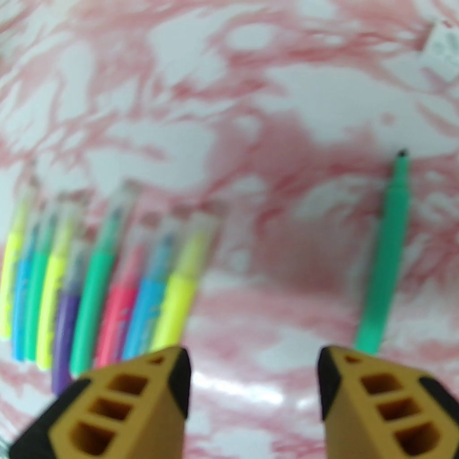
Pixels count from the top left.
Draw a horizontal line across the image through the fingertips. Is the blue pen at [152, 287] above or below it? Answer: above
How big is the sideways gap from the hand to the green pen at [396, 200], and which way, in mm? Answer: 75 mm to the right
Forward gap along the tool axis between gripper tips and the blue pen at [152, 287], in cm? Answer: 6.1 cm
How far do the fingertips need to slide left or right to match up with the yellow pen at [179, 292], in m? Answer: 0.041 m to the left
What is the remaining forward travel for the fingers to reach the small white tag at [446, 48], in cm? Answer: 12.8 cm
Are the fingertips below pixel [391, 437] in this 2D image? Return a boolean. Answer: false
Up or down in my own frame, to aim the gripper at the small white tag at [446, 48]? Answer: up
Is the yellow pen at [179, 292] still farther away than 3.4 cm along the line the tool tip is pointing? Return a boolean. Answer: true
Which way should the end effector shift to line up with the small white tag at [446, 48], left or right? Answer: right
